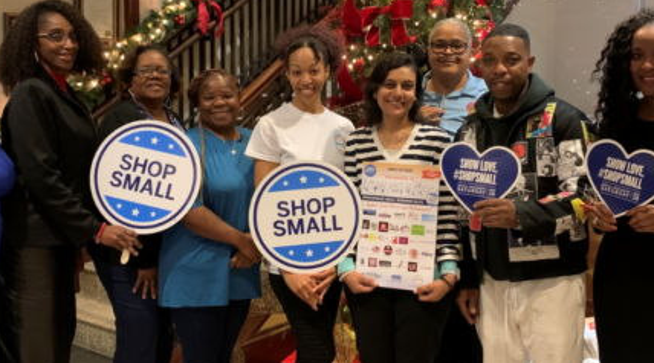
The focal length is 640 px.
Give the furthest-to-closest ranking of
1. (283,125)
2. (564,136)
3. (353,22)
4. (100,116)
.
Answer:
1. (100,116)
2. (353,22)
3. (283,125)
4. (564,136)

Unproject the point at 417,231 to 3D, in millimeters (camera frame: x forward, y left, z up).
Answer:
(1910, -273, -149)

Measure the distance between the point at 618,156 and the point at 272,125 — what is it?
104cm

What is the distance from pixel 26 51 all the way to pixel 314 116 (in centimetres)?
91

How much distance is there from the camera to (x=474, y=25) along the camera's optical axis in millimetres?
3695

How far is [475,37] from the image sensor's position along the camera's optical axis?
3679 millimetres

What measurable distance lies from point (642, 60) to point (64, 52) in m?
1.71

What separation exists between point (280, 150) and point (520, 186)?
2.50 ft

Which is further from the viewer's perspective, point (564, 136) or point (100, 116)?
point (100, 116)

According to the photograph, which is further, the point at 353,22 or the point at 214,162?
the point at 353,22

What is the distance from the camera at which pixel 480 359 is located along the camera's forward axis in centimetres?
233

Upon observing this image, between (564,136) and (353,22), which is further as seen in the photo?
(353,22)

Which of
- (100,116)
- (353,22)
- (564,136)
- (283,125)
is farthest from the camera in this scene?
(100,116)

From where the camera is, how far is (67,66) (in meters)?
2.06

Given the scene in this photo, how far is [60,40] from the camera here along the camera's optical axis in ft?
6.62

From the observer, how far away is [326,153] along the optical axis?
2072 mm

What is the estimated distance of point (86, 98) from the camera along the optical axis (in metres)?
4.87

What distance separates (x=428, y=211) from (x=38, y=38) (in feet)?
4.32

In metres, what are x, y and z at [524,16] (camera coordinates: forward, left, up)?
(5.15, -1.60, 1.34)

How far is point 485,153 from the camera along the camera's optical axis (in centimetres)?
174

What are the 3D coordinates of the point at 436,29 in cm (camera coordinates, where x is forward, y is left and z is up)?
(231, -40, 55)

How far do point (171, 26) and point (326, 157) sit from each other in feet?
12.9

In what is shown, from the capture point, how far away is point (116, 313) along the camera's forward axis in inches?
85.8
